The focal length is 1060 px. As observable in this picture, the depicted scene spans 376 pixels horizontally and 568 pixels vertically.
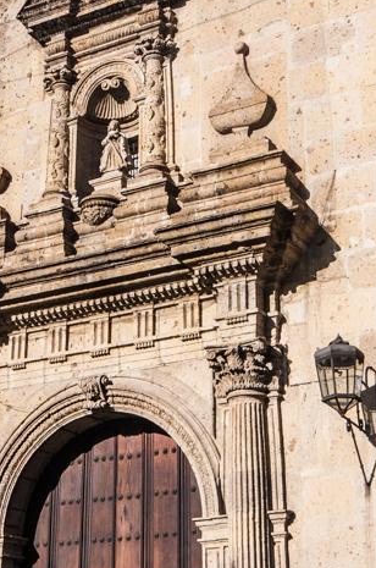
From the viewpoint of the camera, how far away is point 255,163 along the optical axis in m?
8.69

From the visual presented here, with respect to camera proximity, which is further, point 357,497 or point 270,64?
point 270,64

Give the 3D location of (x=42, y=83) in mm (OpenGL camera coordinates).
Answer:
(-1439, 1978, -10722)

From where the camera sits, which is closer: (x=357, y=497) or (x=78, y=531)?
(x=357, y=497)

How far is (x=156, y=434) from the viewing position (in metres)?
9.04

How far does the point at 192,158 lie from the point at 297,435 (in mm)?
2802

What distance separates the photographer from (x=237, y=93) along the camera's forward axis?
9302mm

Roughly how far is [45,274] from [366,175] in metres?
2.91

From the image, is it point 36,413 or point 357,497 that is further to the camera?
point 36,413

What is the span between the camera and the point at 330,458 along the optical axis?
7880 millimetres

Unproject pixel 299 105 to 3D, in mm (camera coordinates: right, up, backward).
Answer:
(949, 1510, -9057)

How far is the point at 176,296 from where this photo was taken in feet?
29.2

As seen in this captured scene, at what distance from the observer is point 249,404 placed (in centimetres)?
806

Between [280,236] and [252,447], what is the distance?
1654mm

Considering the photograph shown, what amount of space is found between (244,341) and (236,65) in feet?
8.73

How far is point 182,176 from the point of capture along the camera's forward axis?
945 cm

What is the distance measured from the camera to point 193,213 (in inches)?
341

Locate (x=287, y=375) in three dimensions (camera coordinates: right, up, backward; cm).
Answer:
(78, -72, -827)

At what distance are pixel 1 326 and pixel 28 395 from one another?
2.42 feet

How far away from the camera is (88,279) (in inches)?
359

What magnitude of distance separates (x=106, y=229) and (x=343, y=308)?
2434 millimetres
